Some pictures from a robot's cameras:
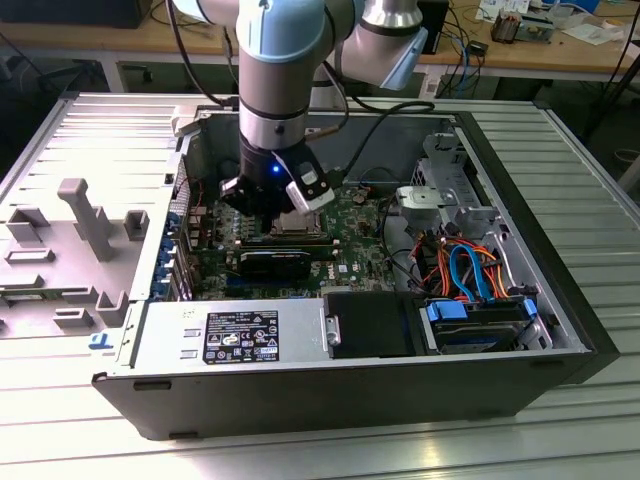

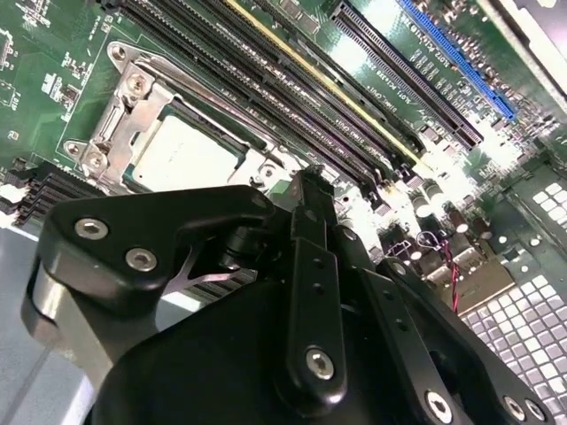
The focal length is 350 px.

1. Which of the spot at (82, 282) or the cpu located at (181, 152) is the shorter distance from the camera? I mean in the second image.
the spot at (82, 282)
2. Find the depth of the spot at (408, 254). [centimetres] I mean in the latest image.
approximately 19.9 centimeters
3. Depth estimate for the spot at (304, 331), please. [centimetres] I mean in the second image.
approximately 7.0 centimeters
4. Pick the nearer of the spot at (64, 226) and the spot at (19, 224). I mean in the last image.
the spot at (64, 226)
